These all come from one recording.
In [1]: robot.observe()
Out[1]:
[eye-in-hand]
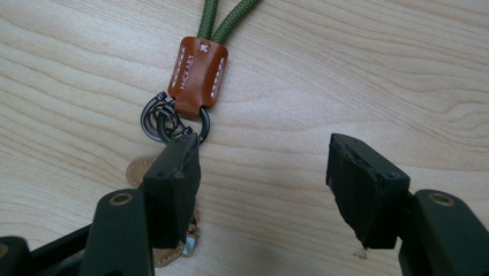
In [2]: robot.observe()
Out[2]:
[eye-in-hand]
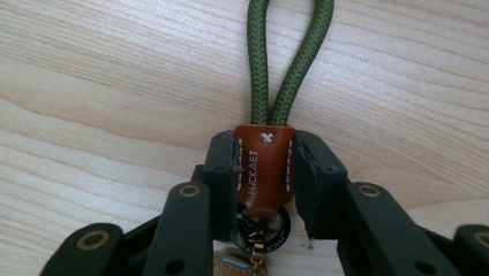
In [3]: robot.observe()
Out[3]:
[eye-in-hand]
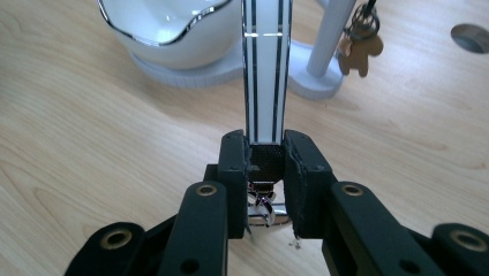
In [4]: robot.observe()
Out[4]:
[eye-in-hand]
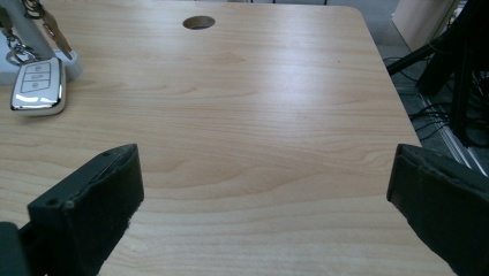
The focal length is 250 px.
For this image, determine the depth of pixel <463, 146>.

Roughly 40.5 inches from the viewpoint.

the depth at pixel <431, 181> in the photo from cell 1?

I'd estimate 5.5 inches.

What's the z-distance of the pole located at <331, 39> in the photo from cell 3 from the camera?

Somewhere near 8.3 inches.

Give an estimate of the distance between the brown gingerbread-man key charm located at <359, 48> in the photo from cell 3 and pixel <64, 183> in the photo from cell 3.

Approximately 10.8 inches.

